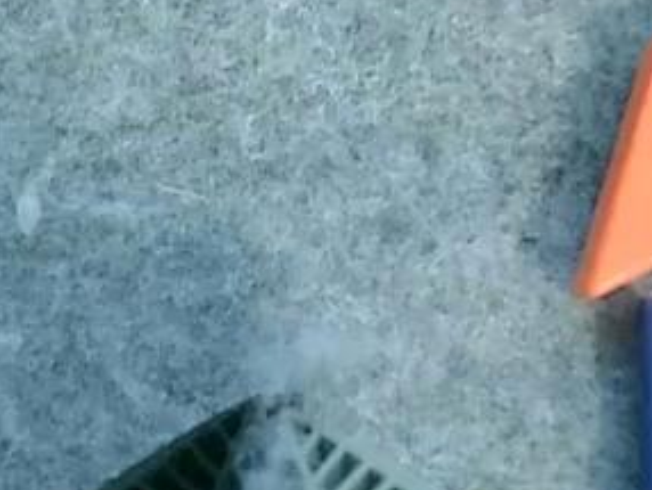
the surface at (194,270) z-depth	5.3 inches
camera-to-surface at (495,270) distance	5.2 inches
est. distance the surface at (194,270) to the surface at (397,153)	1.2 inches
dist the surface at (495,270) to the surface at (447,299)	0.3 inches
